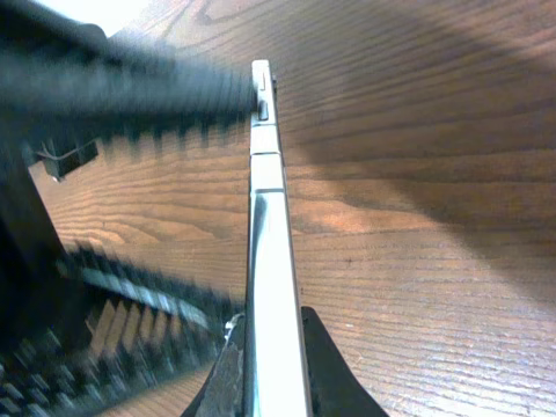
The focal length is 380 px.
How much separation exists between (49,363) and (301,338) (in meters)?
0.088

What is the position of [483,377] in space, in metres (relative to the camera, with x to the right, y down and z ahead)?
(0.086, 0.070, 0.159)

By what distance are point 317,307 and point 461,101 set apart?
5.31 inches

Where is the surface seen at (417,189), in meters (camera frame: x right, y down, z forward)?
(0.072, -0.010, 0.196)

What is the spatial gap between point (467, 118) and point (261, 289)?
0.160m

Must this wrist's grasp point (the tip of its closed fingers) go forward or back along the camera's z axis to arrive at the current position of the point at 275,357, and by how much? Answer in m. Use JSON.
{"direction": "back", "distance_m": 0.032}

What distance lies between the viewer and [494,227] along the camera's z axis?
0.168 meters

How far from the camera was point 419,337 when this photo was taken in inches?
7.06

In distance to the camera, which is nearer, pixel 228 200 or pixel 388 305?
pixel 388 305

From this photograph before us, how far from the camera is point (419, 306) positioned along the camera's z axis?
182mm

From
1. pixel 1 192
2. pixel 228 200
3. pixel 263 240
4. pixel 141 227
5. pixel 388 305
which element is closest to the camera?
pixel 263 240

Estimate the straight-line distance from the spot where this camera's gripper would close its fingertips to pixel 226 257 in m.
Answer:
0.196

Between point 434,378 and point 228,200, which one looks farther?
point 228,200

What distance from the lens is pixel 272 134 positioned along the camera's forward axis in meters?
0.113

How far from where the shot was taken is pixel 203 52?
0.376 metres

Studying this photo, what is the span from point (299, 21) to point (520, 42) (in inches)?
6.34

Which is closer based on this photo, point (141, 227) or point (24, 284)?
point (24, 284)

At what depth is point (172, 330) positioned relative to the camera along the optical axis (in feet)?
0.392

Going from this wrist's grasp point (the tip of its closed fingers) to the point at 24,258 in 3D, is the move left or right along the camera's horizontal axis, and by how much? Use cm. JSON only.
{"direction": "left", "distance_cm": 8.0}

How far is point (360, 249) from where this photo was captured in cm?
21.1

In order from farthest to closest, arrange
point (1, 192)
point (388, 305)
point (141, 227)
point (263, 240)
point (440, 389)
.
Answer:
point (141, 227), point (388, 305), point (440, 389), point (1, 192), point (263, 240)

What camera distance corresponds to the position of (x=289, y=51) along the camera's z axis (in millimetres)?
289

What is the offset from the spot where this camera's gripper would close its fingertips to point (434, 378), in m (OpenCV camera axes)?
(0.074, 0.042, 0.076)

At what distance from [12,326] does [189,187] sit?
23.3cm

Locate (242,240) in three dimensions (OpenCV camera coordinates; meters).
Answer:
(-0.026, 0.024, 0.278)

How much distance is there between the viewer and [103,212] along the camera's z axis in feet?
1.535

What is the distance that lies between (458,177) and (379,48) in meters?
0.099
